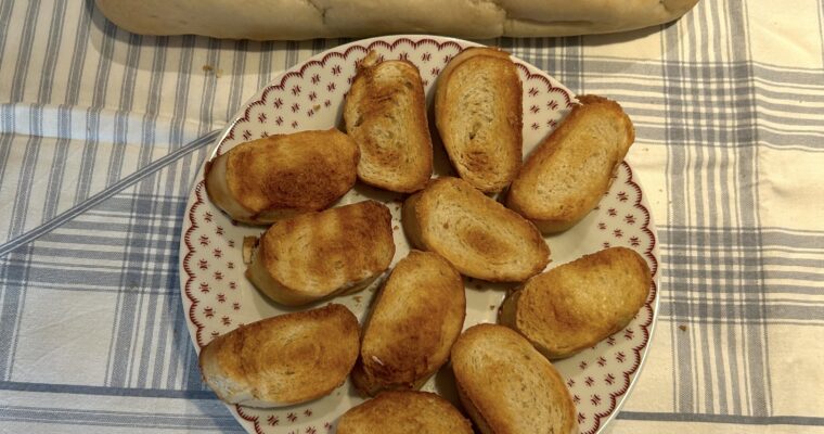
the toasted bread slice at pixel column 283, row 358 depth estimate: 506 millimeters
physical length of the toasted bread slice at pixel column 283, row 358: 86 millimeters
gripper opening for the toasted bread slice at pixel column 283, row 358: 48 millimeters
